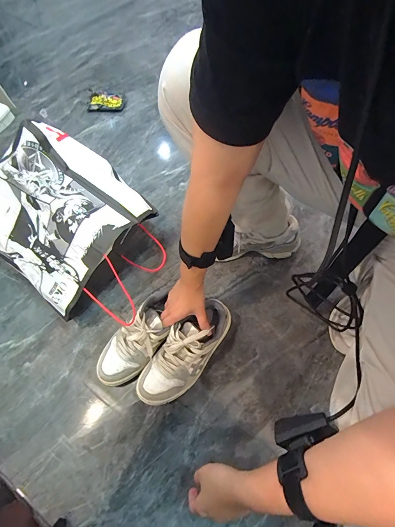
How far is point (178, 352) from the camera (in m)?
0.54
